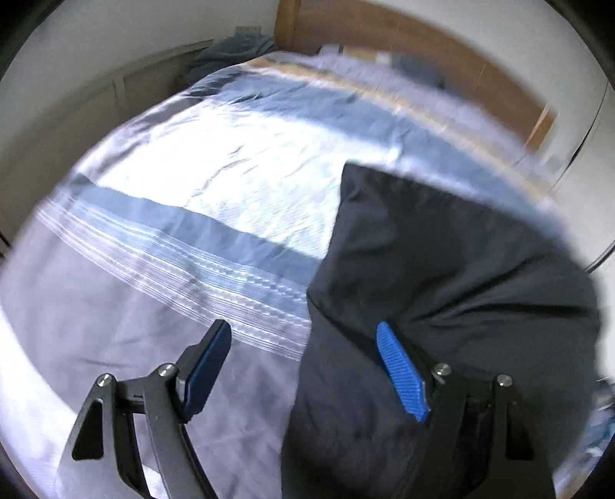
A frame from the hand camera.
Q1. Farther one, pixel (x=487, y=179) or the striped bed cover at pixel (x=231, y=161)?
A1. pixel (x=487, y=179)

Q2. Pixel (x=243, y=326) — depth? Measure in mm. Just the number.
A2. 190

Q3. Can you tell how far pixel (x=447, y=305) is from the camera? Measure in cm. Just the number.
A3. 18.2

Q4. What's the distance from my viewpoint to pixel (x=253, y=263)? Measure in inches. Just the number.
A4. 8.9

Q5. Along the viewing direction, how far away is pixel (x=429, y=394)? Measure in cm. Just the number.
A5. 5.9

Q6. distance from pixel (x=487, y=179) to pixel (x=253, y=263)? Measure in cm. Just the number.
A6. 69.5

